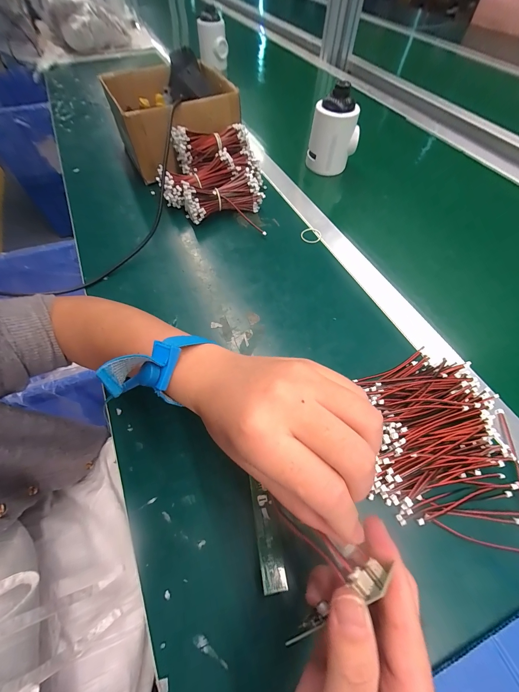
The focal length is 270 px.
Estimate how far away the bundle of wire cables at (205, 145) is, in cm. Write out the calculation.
Endpoints: (174, 152), (244, 126)
Real span: about 12.8 cm
Apparent span = sqrt((244 - 174)^2 + (152 - 126)^2) = 75 px
Distance = focal length * real span / apparent span = 270 * 12.8 / 75 = 46.1 cm
